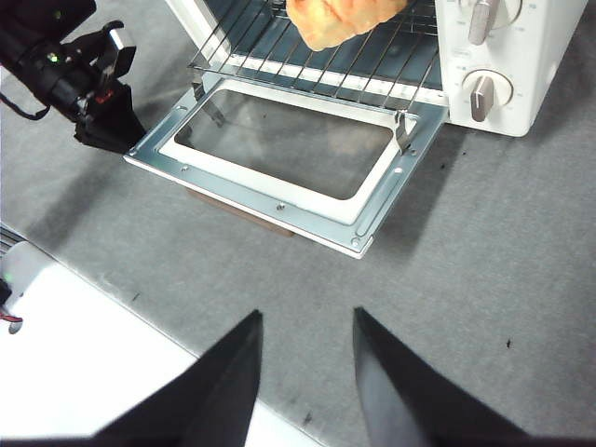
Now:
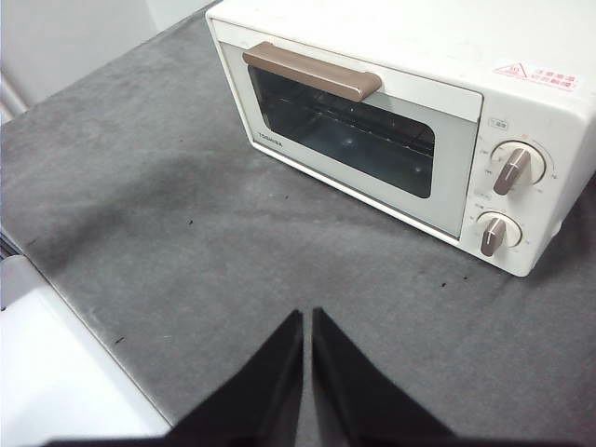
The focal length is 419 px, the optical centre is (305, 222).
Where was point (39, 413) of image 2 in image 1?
[80, 380]
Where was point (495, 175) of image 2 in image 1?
[468, 24]
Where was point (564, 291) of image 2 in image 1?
[572, 141]
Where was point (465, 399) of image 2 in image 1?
[482, 274]
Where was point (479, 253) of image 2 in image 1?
[471, 122]
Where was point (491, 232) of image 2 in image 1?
[478, 93]
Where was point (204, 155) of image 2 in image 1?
[172, 96]
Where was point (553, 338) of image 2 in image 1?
[566, 192]
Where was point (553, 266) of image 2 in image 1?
[556, 118]
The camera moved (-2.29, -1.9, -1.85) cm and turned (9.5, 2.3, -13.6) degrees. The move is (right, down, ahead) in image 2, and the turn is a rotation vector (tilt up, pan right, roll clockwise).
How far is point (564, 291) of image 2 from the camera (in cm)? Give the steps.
Same point in image 1: (572, 141)
Lens distortion: small
Without the rotation = (572, 141) rotated by (-9.5, -2.3, 13.6) degrees = (551, 273)
Shift in y = 273 - 291 = -18 px
Pixels from centre = 273 - 222 = 51 px
Depth = (focal length * move down - pixels from centre * move ahead) / shift = (419 * (-1.9) - 51 * (-1.85)) / (-18) = (-796.1 - (-94.35)) / (-18) = -701.75 / (-18) = 39.0 cm
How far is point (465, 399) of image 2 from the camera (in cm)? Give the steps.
Same point in image 1: (482, 274)
Lens distortion: small
Without the rotation = (482, 274) rotated by (-9.5, -2.3, 13.6) degrees = (444, 385)
Shift in x = 444 - 465 = -21 px
Pixels from centre = 444 - 305 = 139 px
Depth = (focal length * move right - pixels from centre * move ahead) / shift = (419 * (-2.29) - 139 * (-1.85)) / (-21) = (-959.51 - (-257.15)) / (-21) = -702.36 / (-21) = 33.4 cm
